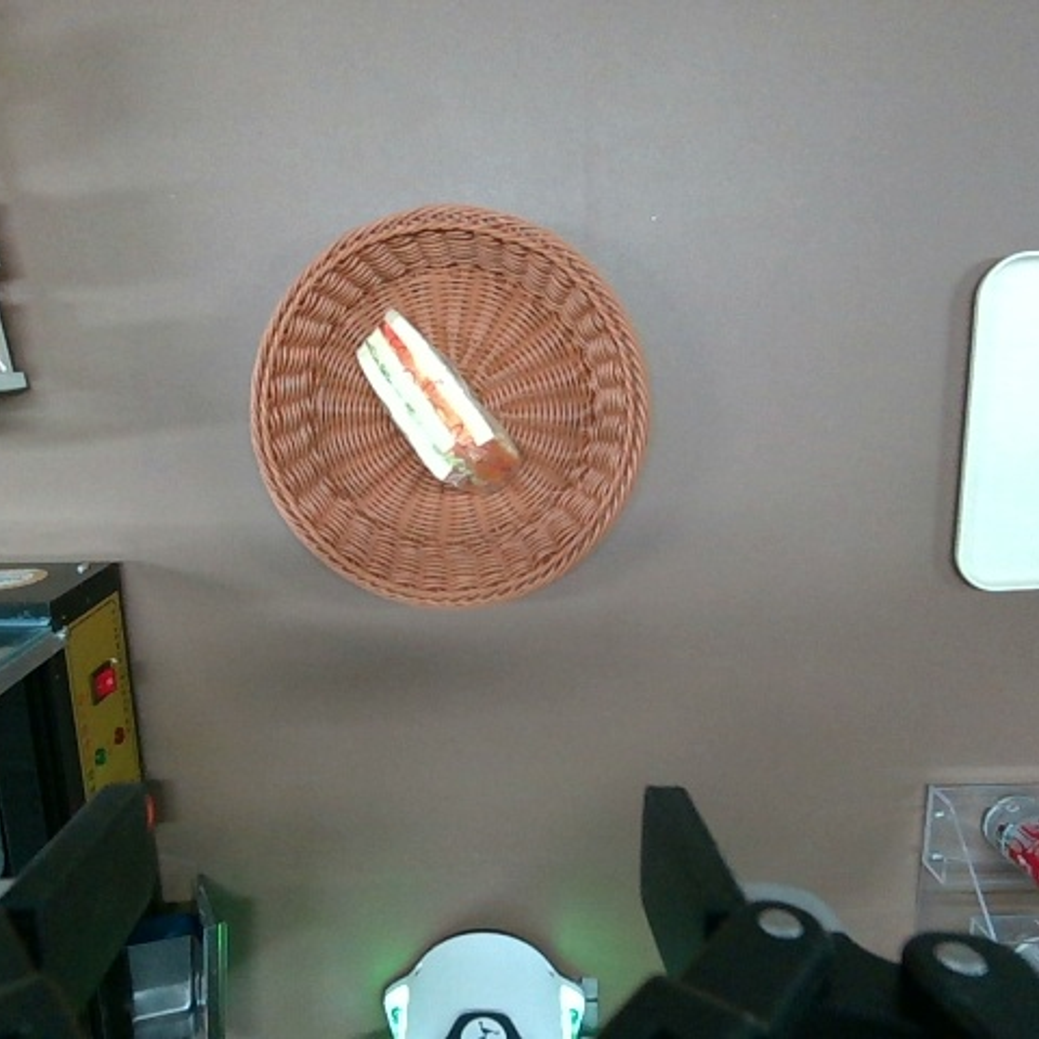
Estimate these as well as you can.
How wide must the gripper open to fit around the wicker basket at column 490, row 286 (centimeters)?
around 29.1 cm

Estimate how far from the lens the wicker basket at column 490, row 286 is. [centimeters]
around 63.3 cm

